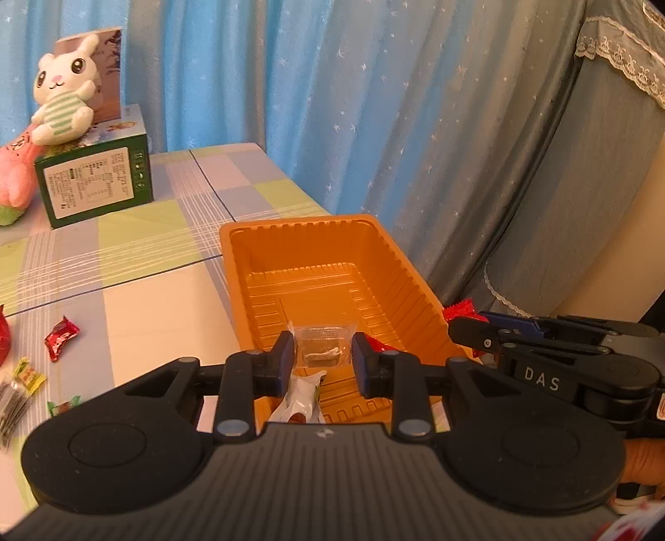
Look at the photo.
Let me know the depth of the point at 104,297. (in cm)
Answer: 31.8 cm
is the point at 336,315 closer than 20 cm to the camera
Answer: no
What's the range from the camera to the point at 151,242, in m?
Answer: 0.405 m
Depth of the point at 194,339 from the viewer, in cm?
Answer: 31.2 cm
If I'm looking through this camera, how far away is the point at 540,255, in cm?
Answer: 91.4 cm
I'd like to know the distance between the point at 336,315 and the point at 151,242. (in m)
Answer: 0.285 m
